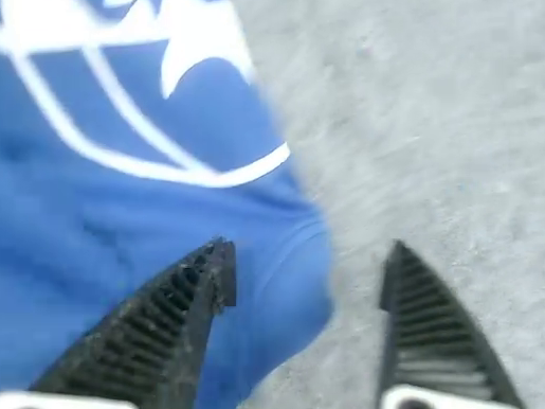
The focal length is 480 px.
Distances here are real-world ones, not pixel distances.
dist the point at x=515, y=300 to the point at x=258, y=59: 157mm.
distance camera to the point at x=349, y=249: 193mm.
the point at x=349, y=249–the point at x=401, y=162 distance: 40mm.
sensor-to-point at x=234, y=236 distance: 178mm.
true distance the point at x=234, y=236 to the point at x=440, y=335: 95mm.
farther target (the point at x=258, y=59, the point at x=515, y=300): The point at x=515, y=300.
the point at x=364, y=349 depth: 205mm.
